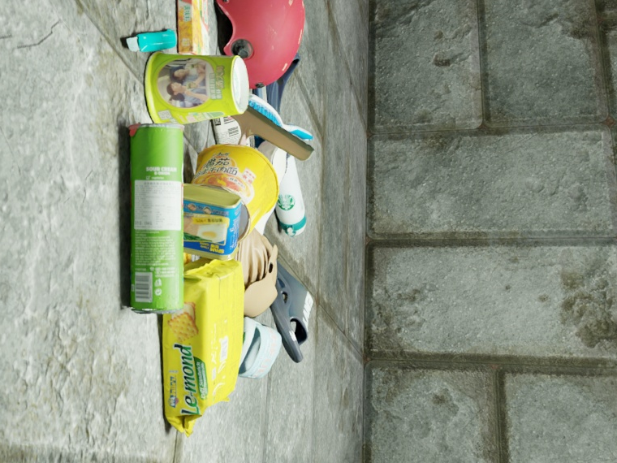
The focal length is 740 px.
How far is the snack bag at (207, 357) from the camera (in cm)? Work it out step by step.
Edge pixels: (194, 262), (189, 435)
Real size parallel to the image plane ≈ 25.2 cm
Size in the image = sqrt((194 - 189)^2 + (435 - 262)^2) = 173 px
Depth = focal length * real size / size in the image = 740 * 25.2 / 173 = 107.8 cm
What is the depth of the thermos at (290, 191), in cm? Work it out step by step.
Edge pixels: (287, 157), (300, 233)
Real size parallel to the image plane ≈ 17.0 cm
Size in the image = sqrt((300 - 287)^2 + (233 - 157)^2) = 77 px
Depth = focal length * real size / size in the image = 740 * 17.0 / 77 = 163.4 cm
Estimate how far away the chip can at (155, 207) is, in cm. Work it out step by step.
Edge pixels: (156, 124), (155, 313)
Real size parallel to the image plane ≈ 24.0 cm
Size in the image = sqrt((156 - 155)^2 + (313 - 124)^2) = 189 px
Depth = focal length * real size / size in the image = 740 * 24.0 / 189 = 94.0 cm
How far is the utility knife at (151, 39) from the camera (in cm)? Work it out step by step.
Edge pixels: (125, 44), (176, 38)
Real size parallel to the image plane ≈ 7.0 cm
Size in the image = sqrt((176 - 125)^2 + (44 - 38)^2) = 51 px
Depth = focal length * real size / size in the image = 740 * 7.0 / 51 = 101.6 cm
